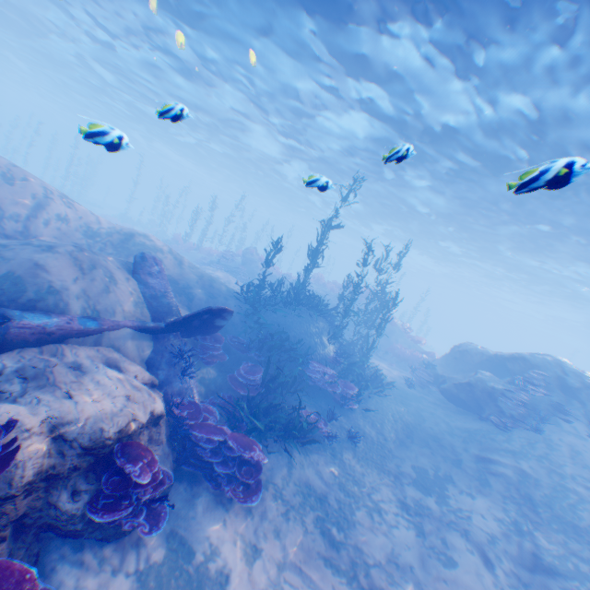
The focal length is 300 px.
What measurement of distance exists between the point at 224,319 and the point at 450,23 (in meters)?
11.6

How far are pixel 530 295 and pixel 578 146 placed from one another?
36.8 m

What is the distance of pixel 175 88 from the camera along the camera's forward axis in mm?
23000

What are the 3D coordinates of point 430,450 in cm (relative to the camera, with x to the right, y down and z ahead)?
(482, 554, 1052)

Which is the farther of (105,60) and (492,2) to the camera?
(105,60)

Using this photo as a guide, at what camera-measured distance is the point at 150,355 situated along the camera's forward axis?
7.40 m

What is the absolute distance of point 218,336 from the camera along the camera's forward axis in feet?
32.7

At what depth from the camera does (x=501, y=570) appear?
7.12 meters

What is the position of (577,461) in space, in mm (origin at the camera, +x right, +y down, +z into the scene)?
(9653, 5685, 10078)

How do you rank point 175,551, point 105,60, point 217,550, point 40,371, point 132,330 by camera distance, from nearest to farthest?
point 40,371 → point 175,551 → point 217,550 → point 132,330 → point 105,60

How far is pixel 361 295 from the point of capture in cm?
2583

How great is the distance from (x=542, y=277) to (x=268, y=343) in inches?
1311

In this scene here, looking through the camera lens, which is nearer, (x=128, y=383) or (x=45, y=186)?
(x=128, y=383)

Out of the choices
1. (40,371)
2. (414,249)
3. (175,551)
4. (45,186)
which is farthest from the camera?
(414,249)

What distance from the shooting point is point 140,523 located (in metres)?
4.72

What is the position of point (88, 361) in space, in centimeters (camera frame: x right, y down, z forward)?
(-405, 131, 579)

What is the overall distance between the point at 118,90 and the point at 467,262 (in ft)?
144

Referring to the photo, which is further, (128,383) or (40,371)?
(128,383)

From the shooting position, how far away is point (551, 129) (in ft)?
37.9

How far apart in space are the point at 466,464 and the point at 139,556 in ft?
32.9

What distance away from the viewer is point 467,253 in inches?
1339

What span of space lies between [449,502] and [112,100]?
45650 millimetres

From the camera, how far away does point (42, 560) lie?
14.0 feet
